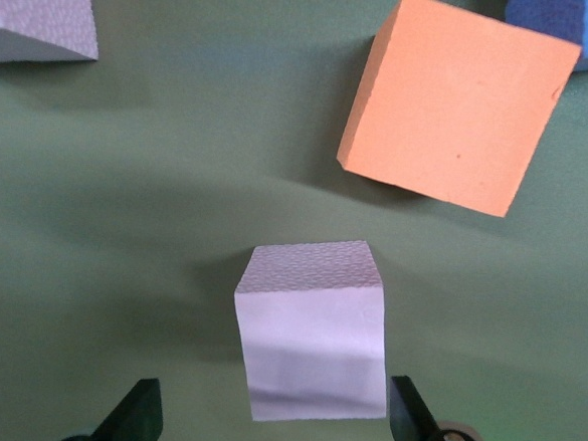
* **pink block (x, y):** [313, 332]
